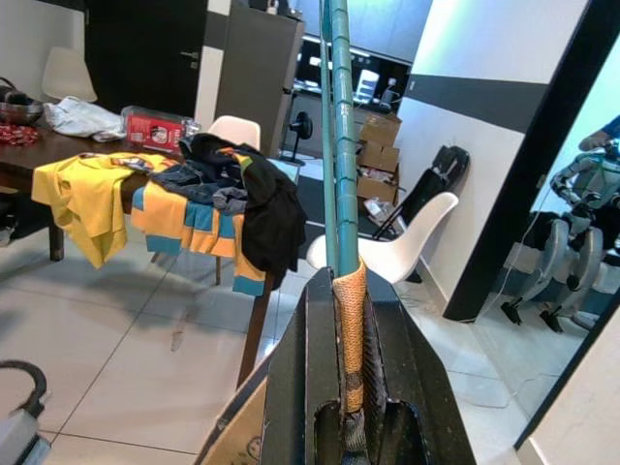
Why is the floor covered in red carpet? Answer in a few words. It isn't; it's pale, glossy tile.
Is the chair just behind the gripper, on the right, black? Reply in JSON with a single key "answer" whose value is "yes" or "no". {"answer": "no"}
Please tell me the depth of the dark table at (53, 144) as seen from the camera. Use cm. 113.2 cm
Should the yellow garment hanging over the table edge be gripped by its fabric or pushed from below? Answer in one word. Gripped
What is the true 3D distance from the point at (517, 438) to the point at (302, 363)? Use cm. 176.2 cm
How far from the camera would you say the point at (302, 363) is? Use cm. 7.3 cm
